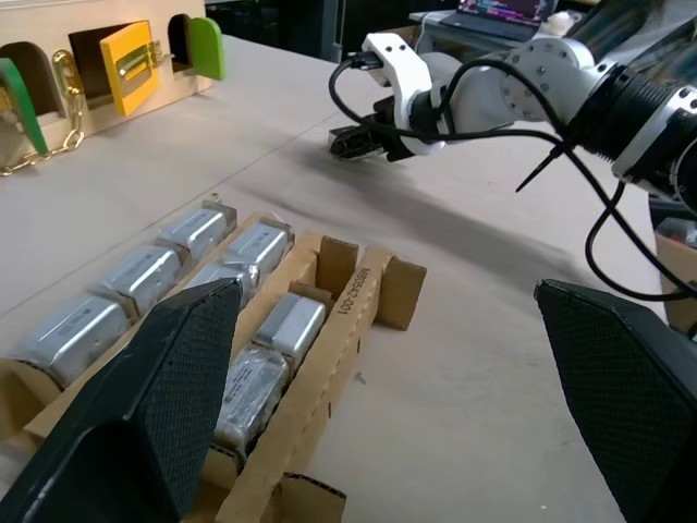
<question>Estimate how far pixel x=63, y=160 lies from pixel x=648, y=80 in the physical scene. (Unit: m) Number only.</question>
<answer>0.470</answer>
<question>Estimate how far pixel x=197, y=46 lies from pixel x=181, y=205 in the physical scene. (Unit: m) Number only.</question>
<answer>0.278</answer>
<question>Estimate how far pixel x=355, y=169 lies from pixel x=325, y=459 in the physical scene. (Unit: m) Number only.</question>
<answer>0.307</answer>
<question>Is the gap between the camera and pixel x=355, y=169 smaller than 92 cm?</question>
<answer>Yes.</answer>
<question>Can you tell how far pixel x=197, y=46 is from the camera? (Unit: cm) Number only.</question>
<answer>52.5</answer>
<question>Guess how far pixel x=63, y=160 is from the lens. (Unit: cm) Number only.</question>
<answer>38.9</answer>
